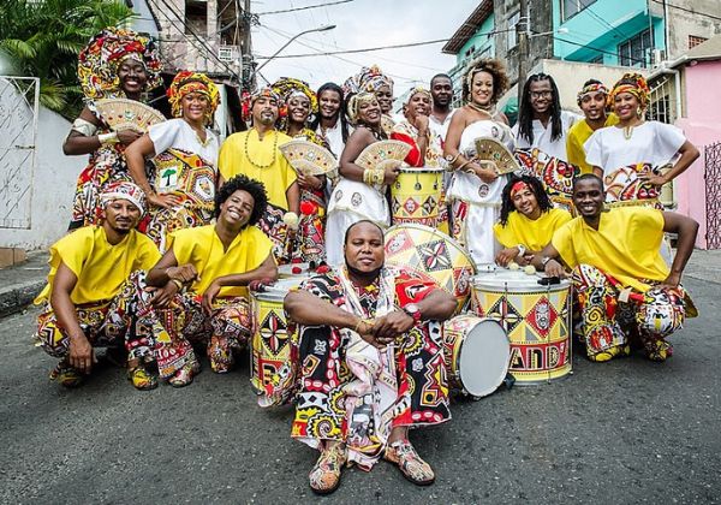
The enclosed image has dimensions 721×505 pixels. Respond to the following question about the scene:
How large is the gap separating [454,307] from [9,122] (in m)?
8.07

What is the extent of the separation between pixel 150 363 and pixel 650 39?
18.8 m

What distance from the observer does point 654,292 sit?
3.45 m

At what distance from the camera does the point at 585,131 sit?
463 centimetres

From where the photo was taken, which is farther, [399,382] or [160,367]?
[160,367]

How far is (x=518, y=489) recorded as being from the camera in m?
2.07

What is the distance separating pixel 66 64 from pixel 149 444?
9.20 metres

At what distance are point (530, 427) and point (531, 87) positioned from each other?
311 cm

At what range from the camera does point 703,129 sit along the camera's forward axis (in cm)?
1293

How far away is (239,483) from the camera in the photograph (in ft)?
7.03

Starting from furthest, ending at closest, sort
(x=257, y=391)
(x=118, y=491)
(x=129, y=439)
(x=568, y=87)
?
(x=568, y=87), (x=257, y=391), (x=129, y=439), (x=118, y=491)

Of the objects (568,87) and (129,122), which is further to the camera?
(568,87)

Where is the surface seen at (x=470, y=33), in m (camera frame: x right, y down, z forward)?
(6.30, -12.57, 29.83)

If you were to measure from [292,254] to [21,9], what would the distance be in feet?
26.5

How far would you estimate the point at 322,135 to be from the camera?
4590 mm

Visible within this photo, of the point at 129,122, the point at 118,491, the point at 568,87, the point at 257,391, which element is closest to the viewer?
the point at 118,491

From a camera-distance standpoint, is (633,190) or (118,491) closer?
(118,491)

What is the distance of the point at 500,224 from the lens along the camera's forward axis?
13.6ft

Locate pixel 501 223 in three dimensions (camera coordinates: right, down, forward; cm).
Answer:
(112, -23, 413)

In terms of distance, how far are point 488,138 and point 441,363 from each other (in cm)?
223

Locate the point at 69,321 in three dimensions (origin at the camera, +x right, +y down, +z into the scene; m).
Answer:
(-1.61, 0.38, 2.87)

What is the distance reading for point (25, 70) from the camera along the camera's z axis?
29.1 feet

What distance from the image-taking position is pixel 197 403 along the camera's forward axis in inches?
119
